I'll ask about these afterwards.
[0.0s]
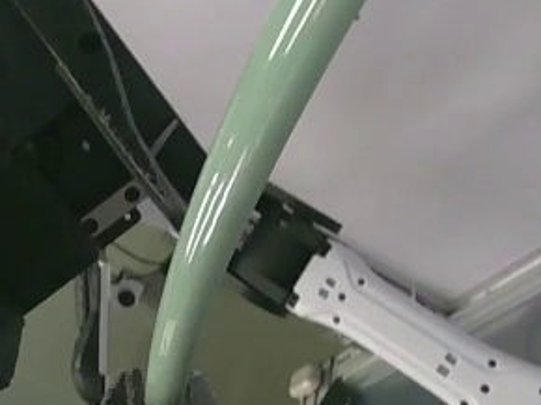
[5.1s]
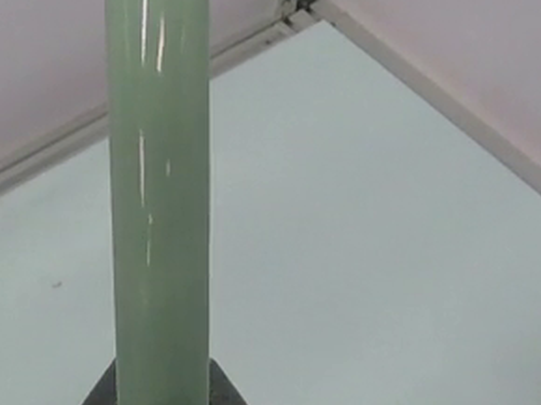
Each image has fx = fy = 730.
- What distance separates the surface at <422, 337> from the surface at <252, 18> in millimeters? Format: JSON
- {"answer_mm": 397}
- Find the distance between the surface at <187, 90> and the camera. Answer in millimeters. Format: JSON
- {"answer_mm": 79}
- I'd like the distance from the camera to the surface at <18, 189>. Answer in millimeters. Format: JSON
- {"answer_mm": 617}
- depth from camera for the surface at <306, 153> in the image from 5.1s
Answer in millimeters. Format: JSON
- {"answer_mm": 666}
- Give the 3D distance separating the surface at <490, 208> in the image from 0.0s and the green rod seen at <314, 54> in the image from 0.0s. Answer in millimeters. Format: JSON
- {"answer_mm": 766}
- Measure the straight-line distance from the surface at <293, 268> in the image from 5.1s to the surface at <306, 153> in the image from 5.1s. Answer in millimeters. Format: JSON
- {"answer_mm": 121}
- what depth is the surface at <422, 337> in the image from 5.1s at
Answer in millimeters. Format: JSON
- {"answer_mm": 565}
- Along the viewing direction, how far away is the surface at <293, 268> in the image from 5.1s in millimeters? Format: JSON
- {"answer_mm": 592}
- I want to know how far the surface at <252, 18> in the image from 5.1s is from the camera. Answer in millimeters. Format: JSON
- {"answer_mm": 794}
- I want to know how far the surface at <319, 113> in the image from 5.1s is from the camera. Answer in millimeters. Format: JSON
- {"answer_mm": 698}
